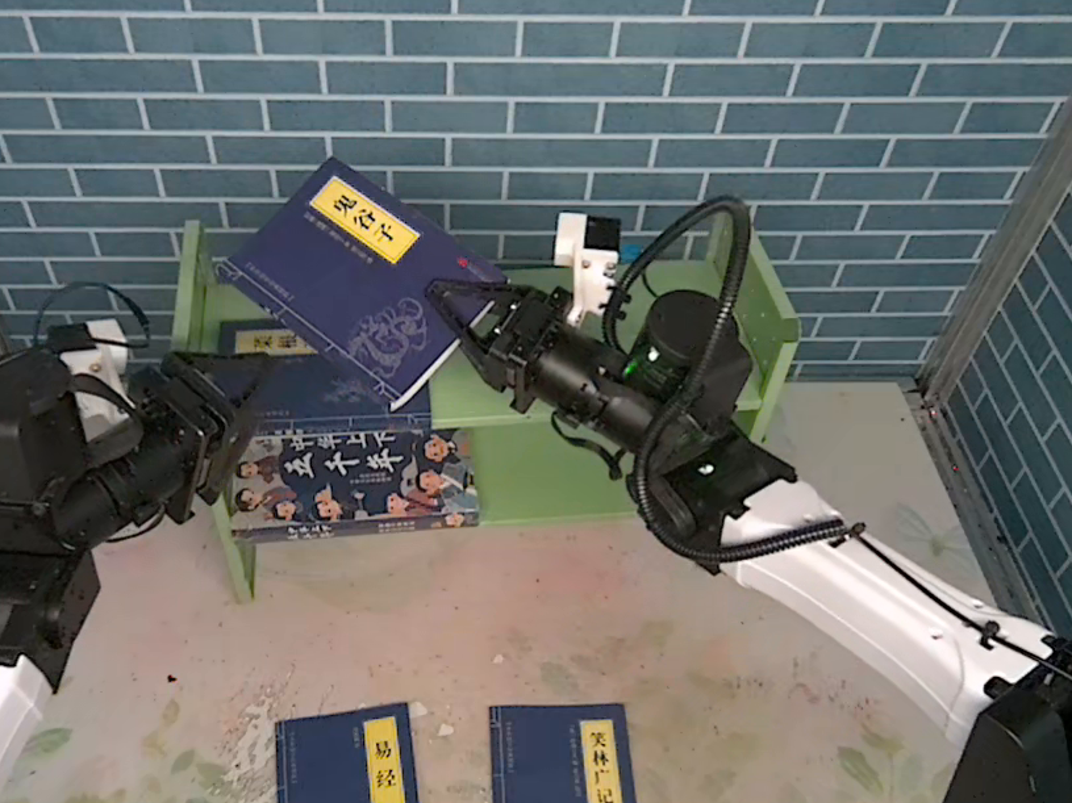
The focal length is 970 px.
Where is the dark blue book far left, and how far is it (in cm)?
(301, 743), 92.8 cm
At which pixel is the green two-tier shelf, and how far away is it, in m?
(242, 567), 0.979 m
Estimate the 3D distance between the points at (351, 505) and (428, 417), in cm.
15.1
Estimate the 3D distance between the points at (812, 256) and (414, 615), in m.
0.627
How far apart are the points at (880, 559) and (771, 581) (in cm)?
6.5
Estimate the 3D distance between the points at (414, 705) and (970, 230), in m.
0.833
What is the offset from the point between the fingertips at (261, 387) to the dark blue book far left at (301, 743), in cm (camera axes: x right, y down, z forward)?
-0.3, 32.2, 22.8
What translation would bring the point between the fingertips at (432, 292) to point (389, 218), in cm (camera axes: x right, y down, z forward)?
-3.2, -6.1, 2.6
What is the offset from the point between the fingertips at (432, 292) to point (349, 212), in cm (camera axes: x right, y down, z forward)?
-6.5, -6.9, 3.7
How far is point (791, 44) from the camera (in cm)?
94.1
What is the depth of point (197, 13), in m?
0.921
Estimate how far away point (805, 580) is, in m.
0.558
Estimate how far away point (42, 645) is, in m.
0.503
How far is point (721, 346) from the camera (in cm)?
55.1
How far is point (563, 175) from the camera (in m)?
1.056
